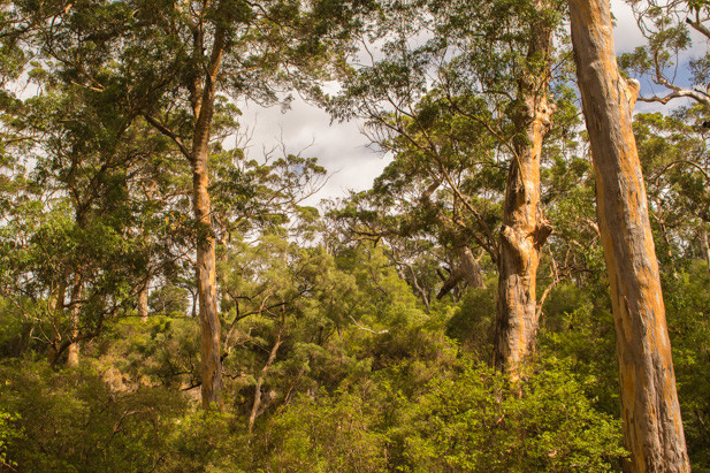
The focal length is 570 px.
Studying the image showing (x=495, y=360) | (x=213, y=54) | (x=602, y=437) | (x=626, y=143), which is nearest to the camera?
(x=602, y=437)

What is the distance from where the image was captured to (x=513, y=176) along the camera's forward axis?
9148 millimetres

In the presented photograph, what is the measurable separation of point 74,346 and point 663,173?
15.6 m

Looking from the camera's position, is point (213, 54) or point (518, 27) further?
point (213, 54)

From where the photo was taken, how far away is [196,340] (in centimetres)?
1802

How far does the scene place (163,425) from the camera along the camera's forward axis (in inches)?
272

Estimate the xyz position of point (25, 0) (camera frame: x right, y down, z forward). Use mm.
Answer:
(-5987, -4294, 10093)

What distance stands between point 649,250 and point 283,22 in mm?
8942

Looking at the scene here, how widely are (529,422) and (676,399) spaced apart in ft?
4.71

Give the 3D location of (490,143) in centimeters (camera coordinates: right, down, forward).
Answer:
(253, -174, 1099)

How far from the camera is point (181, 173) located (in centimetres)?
1737

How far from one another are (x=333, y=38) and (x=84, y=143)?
518cm

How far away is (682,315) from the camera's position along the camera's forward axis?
8.02 meters

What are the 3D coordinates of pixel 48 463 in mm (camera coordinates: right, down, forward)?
(-3357, 2489, 6054)

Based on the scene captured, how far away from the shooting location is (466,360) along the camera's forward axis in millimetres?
8020

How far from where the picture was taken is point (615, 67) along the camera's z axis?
6598 mm

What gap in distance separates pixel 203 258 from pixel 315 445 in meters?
4.65

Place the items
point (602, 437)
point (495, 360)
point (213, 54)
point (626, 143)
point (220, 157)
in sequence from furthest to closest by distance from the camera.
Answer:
point (220, 157)
point (213, 54)
point (495, 360)
point (626, 143)
point (602, 437)

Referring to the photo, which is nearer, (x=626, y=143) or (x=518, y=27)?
(x=626, y=143)

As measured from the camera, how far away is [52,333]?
400 inches

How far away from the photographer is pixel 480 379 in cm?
634

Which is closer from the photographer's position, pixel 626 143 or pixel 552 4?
pixel 626 143

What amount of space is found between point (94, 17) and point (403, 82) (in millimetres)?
5746
